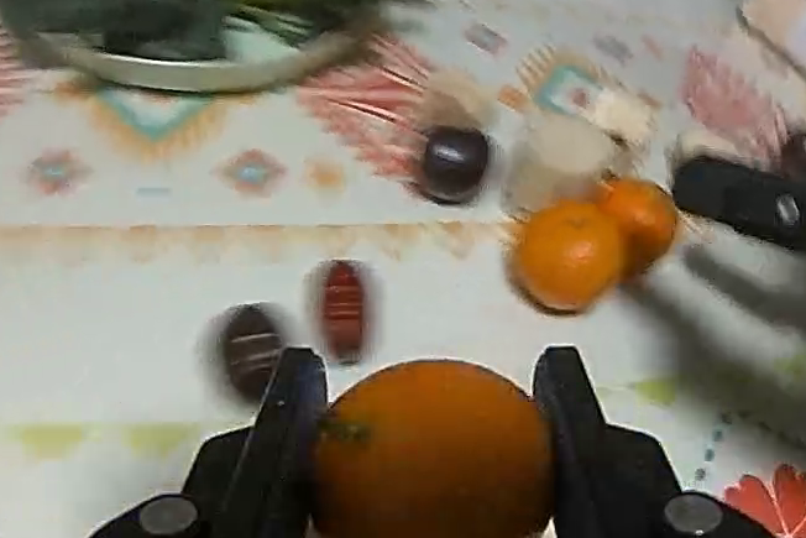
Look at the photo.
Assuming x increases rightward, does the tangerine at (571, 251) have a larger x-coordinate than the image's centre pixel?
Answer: yes
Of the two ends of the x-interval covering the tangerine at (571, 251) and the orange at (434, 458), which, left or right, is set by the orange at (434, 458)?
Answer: left
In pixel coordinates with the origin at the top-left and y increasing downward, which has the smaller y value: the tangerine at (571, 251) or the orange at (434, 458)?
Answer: the tangerine
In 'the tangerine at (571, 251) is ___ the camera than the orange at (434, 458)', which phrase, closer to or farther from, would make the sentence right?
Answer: farther from
